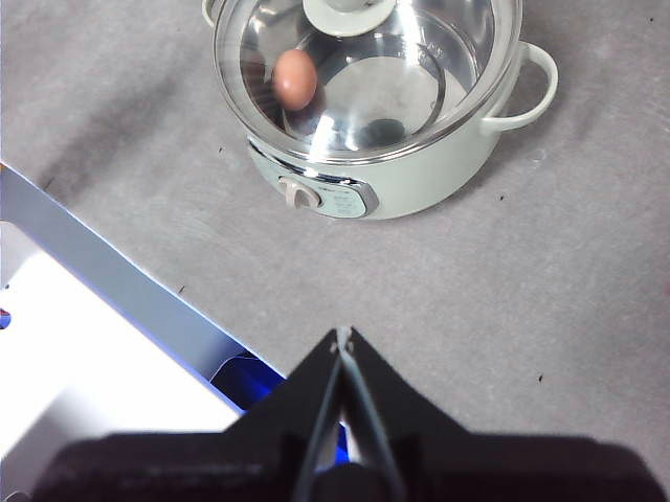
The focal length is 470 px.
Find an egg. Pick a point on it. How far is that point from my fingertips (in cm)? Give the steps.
Where the fingertips would meet: pixel (342, 340), depth ≈ 13.4 cm
Egg: pixel (294, 75), depth ≈ 45.0 cm
Ahead = object depth − fingertip depth = 45.0 − 13.4 = 31.6 cm
Right of the fingertips ≈ -4.6 cm
Down from the fingertips ≈ -19.1 cm
Straight-line distance = √(ahead² + right² + down²) = √(31.6² + (-4.6)² + (-19.1)²) = 37.2 cm
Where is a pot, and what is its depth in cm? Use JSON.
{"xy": [401, 122], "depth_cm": 45.1}
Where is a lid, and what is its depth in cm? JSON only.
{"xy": [350, 96], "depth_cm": 48.0}
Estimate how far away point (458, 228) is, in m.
0.451
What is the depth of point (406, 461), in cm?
6.6
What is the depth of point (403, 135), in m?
0.444
